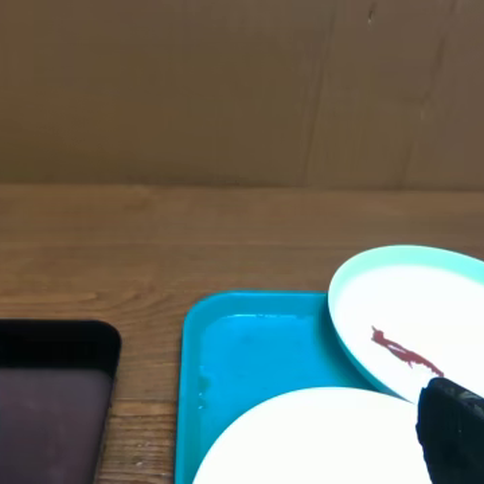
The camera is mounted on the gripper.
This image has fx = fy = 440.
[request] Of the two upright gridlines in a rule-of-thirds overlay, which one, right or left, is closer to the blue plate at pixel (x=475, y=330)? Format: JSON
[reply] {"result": "right"}
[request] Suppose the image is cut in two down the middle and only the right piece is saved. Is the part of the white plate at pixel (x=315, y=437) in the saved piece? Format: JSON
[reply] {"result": "yes"}
